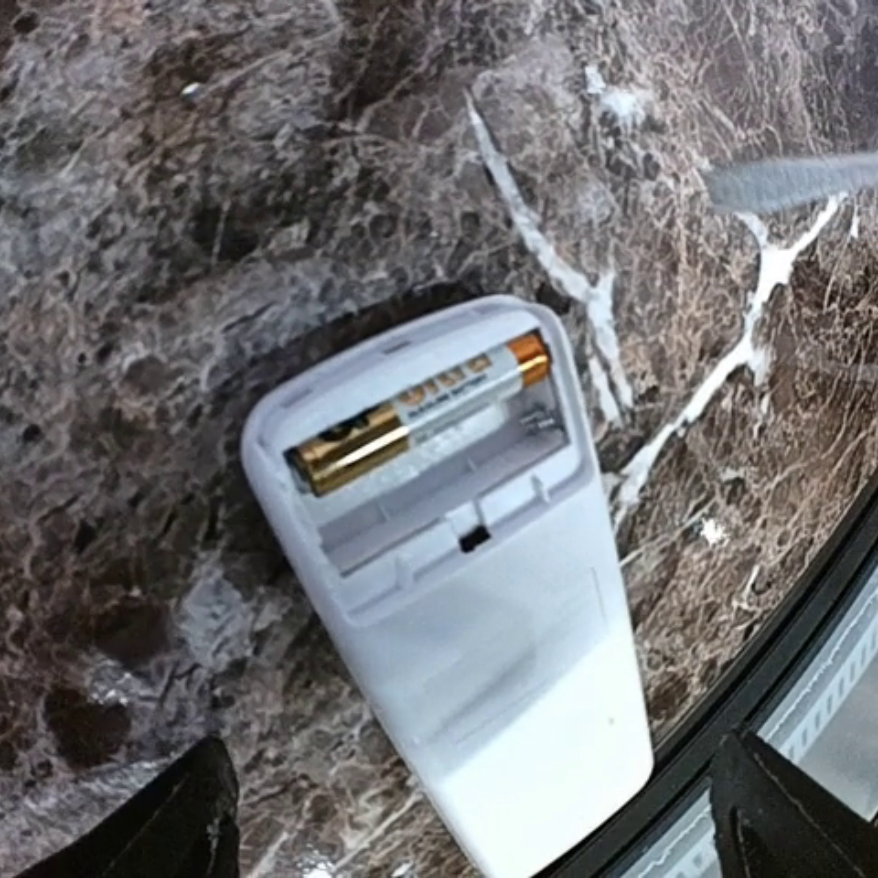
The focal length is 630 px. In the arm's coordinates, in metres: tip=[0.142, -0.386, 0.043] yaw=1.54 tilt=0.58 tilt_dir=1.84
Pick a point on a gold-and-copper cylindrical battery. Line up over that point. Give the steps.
Gold-and-copper cylindrical battery: pixel (350, 449)
Going straight down, the gripper lands at: (441, 736)
Offset right in the picture ≈ -0.010 m
Offset up in the picture ≈ 0.054 m
Picture right, in the arm's axes = (cos(yaw), sin(yaw)) = (cos(1.54), sin(1.54)) = (0.031, 1.000)
Picture up, in the arm's axes = (-sin(yaw), cos(yaw)) = (-1.000, 0.031)
Move = offset right · picture right + offset up · picture up = -0.010 · (0.031, 1.000) + 0.054 · (-1.000, 0.031) = (-0.054, -0.008) m
Target = tip + move = (0.142, -0.386) + (-0.054, -0.008) = (0.088, -0.394) m
Distance to move = √((-0.054)² + (-0.008)²) = 0.055 m
Lined up before moving (within 0.02 m)? 0.055 ≥ 0.02, so no
